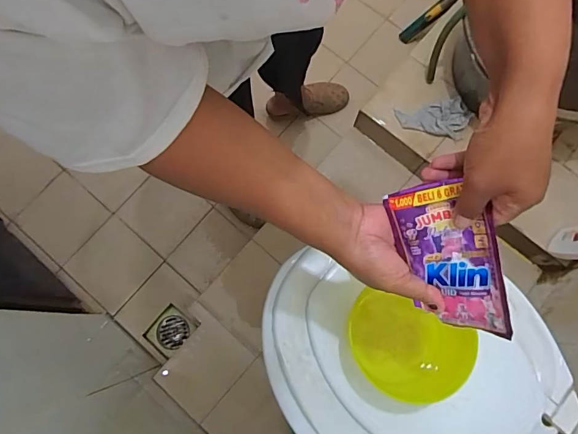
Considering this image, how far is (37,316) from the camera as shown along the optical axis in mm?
901

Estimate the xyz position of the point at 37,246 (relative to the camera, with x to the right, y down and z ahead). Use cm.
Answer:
(-68.1, 8.0, 111.5)

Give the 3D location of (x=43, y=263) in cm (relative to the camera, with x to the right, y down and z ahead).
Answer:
(-66.3, 12.5, 111.3)

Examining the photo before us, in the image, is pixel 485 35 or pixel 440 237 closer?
pixel 485 35

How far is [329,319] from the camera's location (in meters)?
0.641

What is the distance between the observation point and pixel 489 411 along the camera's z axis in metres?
0.640

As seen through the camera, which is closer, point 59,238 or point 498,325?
point 498,325

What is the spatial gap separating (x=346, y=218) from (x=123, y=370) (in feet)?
2.913

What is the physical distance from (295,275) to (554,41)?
0.469 meters

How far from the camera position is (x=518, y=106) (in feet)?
0.981

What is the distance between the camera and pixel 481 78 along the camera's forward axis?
0.925 m

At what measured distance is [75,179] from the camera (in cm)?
120.3

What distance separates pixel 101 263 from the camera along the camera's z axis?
3.584ft

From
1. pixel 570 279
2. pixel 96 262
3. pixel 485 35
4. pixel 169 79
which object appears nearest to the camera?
pixel 169 79

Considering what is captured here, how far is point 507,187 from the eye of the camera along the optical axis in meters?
0.325

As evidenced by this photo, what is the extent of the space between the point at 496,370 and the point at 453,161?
429 mm

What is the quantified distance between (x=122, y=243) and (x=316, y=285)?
650 mm

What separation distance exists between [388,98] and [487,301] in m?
0.808

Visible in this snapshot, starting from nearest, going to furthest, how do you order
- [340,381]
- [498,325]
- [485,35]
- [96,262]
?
[485,35]
[498,325]
[340,381]
[96,262]

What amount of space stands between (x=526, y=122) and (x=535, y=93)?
19mm

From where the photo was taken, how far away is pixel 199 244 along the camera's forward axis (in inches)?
47.06

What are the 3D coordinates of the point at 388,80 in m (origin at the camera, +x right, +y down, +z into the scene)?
(0.259, -0.357, 1.130)

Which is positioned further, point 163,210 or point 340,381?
point 163,210
